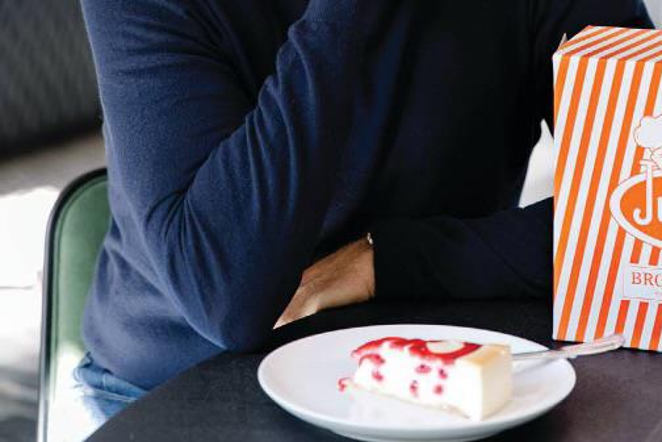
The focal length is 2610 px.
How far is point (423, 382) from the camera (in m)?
1.528
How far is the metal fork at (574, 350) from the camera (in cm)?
161.0
